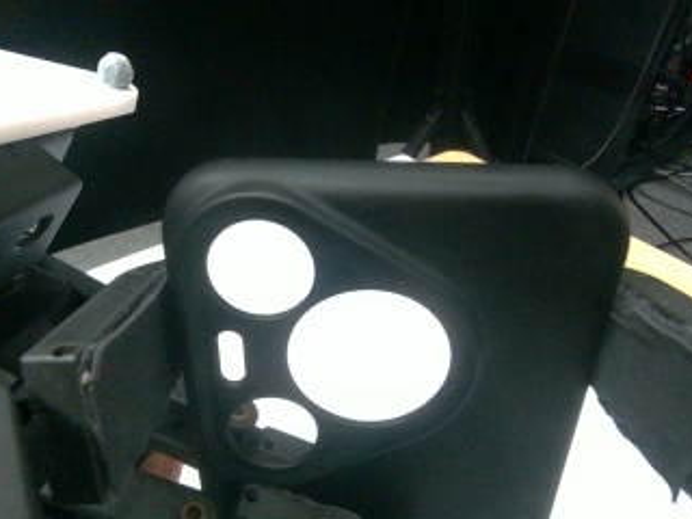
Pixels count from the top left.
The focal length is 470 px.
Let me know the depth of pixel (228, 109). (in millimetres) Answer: 1127 mm
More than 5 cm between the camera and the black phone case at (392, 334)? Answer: yes
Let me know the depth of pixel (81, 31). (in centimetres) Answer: 85.9 cm
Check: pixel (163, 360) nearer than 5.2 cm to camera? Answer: no
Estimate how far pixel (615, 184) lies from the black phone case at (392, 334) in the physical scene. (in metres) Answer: 1.751 m
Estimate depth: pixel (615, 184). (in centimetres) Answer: 157.6 cm
